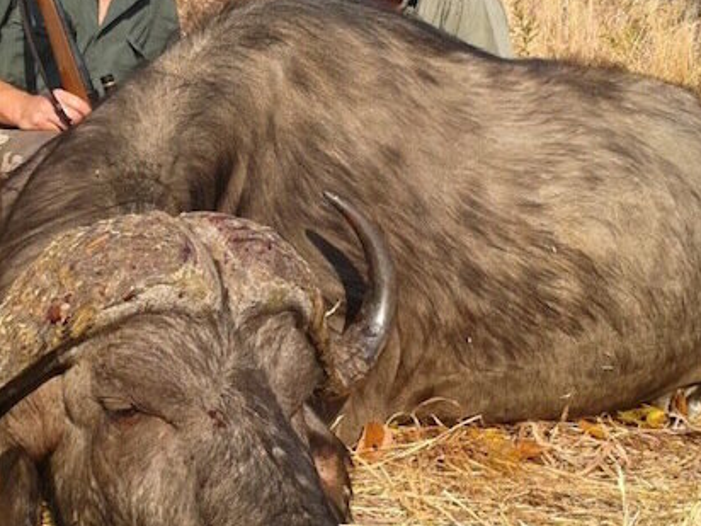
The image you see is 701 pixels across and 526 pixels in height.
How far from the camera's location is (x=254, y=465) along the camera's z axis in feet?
8.34

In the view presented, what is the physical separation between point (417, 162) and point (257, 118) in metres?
0.60

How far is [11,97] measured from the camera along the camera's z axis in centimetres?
461

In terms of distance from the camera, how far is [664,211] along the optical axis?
435 centimetres

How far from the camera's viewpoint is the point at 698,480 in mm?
3797

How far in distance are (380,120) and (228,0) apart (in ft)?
2.22

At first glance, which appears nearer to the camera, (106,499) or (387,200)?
(106,499)

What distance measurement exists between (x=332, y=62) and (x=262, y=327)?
4.75 ft

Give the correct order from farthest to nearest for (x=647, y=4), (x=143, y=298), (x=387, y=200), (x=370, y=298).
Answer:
(x=647, y=4)
(x=387, y=200)
(x=370, y=298)
(x=143, y=298)

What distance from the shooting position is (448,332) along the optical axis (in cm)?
395

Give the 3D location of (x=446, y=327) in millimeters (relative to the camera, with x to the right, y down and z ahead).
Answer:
(312, 211, 3942)

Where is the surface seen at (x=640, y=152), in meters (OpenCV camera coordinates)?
(1.05, -0.40, 4.42)

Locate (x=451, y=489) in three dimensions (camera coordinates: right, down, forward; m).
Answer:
(0.30, 0.68, 3.62)

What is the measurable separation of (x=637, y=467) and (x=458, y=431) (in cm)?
59

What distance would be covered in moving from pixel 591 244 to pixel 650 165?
0.45 metres

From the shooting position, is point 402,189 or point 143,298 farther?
point 402,189

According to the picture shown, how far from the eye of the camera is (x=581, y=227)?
13.7 feet

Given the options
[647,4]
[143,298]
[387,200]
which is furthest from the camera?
[647,4]

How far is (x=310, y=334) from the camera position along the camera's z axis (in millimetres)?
2870

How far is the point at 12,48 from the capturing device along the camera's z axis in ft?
16.8

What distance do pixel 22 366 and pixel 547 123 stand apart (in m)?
2.34

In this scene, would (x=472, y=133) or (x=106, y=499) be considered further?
(x=472, y=133)

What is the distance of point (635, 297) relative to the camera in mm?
4246
